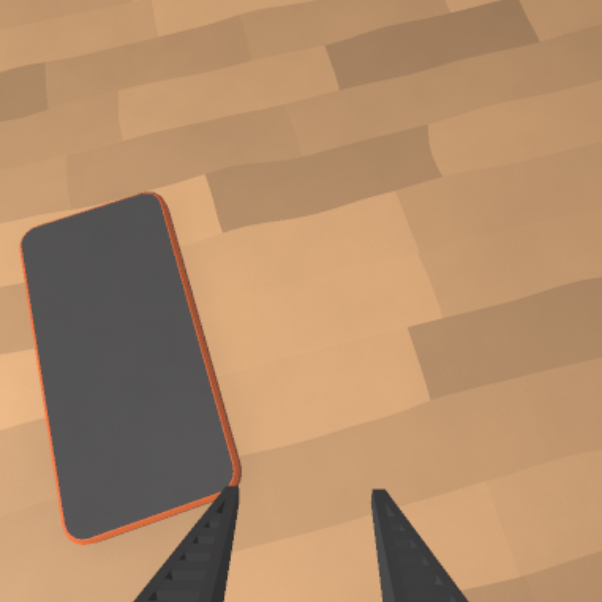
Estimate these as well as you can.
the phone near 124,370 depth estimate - 0.193 m.
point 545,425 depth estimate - 0.180 m.
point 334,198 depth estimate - 0.229 m.
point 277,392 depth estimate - 0.193 m.
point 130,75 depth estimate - 0.269 m.
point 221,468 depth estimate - 0.175 m.
